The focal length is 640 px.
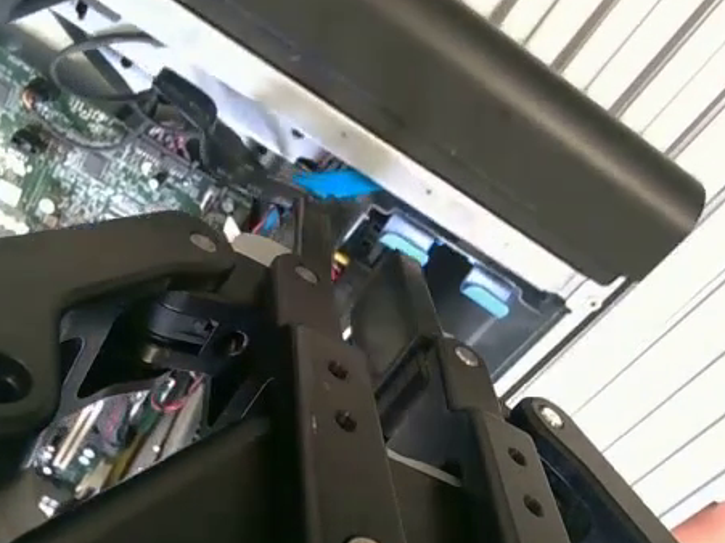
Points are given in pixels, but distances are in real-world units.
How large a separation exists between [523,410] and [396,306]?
0.038 meters

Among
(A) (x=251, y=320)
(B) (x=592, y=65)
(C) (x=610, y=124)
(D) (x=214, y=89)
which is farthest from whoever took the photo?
(B) (x=592, y=65)

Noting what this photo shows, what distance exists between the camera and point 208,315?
107 mm

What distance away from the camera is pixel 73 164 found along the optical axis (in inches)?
13.55

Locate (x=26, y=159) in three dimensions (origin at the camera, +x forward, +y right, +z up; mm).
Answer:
(345, -187, 62)

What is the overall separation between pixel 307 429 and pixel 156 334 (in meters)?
0.039

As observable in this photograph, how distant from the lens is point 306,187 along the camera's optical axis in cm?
19.0

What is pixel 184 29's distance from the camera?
162mm

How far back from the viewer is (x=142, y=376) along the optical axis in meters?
0.102

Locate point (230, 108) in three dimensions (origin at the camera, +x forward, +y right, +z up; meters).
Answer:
(0.246, -0.051, 0.063)

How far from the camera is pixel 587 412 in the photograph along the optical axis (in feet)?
1.356

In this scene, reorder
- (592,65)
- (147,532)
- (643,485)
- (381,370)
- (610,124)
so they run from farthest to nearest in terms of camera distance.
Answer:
1. (643,485)
2. (592,65)
3. (610,124)
4. (381,370)
5. (147,532)

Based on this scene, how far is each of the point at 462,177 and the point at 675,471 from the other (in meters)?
0.354

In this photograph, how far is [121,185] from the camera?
0.349 meters

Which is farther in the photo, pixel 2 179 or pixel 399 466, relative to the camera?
pixel 2 179

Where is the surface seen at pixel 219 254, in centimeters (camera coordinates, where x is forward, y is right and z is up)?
(11.2, -2.5, 0.3)

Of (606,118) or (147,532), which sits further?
(606,118)

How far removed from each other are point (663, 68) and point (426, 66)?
7.83 inches

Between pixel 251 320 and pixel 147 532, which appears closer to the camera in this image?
pixel 147 532

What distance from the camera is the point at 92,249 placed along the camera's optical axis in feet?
0.310

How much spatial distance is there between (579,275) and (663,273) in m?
0.202

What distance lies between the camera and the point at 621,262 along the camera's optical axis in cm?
18.5

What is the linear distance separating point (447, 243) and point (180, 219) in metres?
0.110
